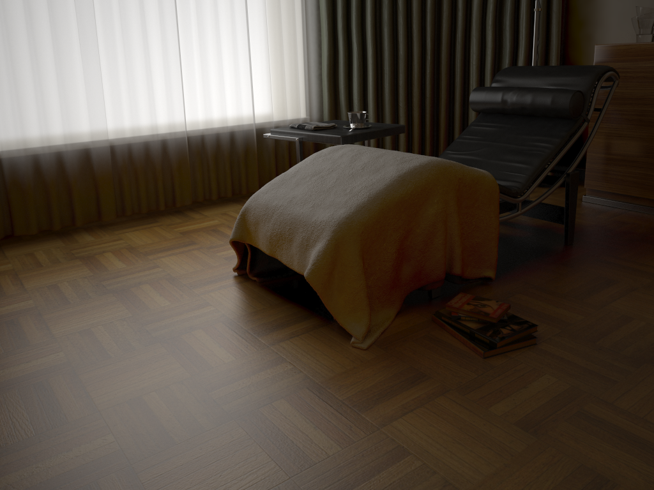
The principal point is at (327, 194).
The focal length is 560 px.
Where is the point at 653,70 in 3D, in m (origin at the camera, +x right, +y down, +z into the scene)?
(1.67, -0.63, 2.89)

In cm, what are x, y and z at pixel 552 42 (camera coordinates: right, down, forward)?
(141, -95, 351)

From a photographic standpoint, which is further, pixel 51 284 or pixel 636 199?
pixel 636 199

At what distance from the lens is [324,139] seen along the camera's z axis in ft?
8.92

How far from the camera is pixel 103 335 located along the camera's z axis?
189cm

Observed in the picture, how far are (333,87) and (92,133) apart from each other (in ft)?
5.14

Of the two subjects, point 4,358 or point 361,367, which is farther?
point 4,358

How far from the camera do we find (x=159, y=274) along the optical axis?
2.42 m

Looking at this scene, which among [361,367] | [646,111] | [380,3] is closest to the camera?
[361,367]

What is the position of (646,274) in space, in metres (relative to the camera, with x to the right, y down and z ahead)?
(1.27, 0.32, 2.23)

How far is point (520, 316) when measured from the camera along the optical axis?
75.7 inches

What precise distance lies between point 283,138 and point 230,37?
92cm

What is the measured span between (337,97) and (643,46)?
1832 mm

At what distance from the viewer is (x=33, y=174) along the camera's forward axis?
2.90 m

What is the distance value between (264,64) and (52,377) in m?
2.40

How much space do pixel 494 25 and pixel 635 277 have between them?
1940 millimetres

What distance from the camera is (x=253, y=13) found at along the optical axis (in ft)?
11.5

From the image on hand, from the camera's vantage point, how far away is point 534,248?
257 cm

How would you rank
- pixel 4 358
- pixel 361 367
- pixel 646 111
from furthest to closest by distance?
pixel 646 111, pixel 4 358, pixel 361 367

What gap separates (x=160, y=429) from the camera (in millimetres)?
1396

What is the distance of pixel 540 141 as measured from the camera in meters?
2.54

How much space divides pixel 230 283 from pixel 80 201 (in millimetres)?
1238

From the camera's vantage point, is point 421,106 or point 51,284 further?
point 421,106
